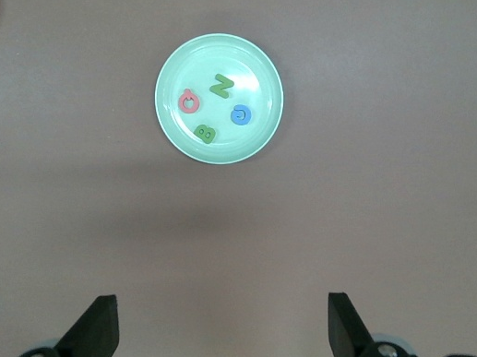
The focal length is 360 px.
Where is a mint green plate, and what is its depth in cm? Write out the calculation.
Pixel: (219, 94)
Opposite edges: (219, 34), (219, 163)
Span in pixels = 163 − 34 = 129 px
Physical span ≈ 19.8 cm
Depth = focal length × physical span ÷ span in pixels = 360 × 19.8 ÷ 129 = 55.3 cm
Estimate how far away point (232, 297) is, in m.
0.63
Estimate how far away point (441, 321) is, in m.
0.63
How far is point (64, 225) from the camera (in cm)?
61.7
